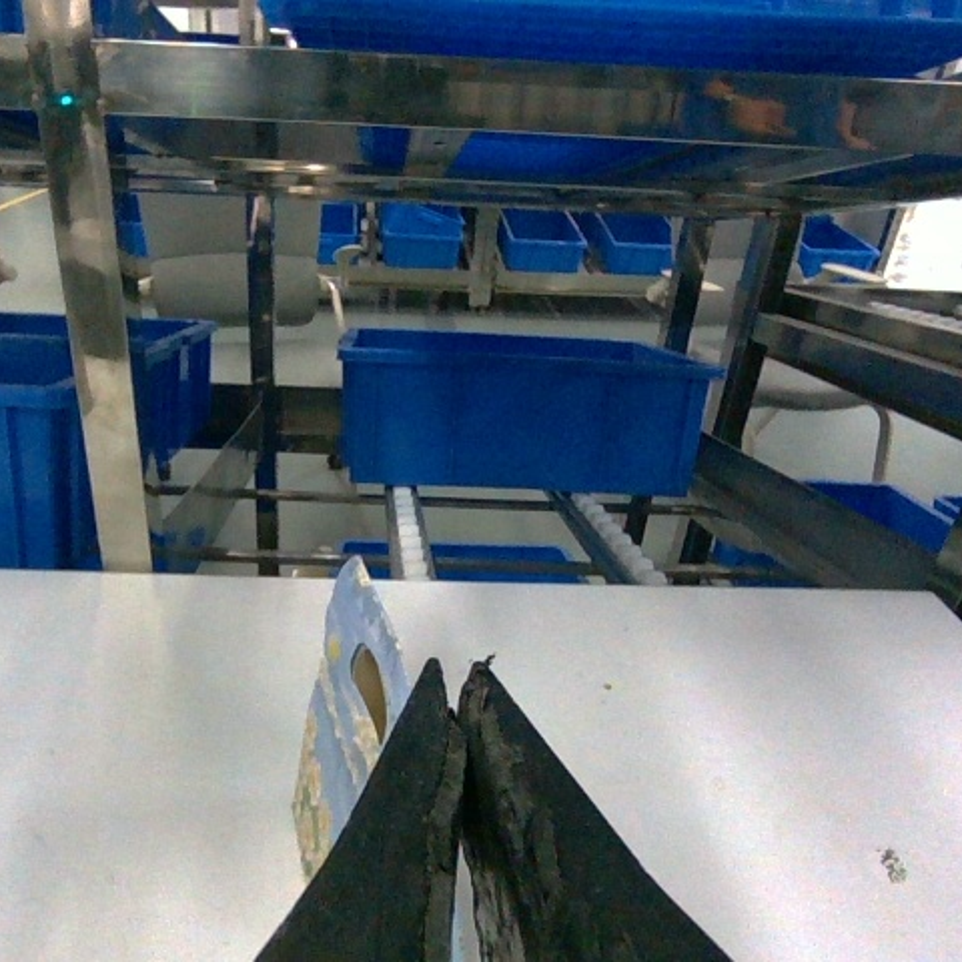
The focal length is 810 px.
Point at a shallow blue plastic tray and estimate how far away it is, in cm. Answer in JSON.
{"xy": [596, 415], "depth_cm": 98.4}
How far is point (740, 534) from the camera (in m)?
1.006
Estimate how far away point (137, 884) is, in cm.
38.2
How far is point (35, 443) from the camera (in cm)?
63.3
